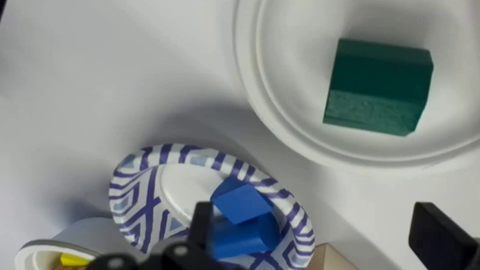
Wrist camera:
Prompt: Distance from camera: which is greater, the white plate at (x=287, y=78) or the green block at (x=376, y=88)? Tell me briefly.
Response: The white plate is deeper.

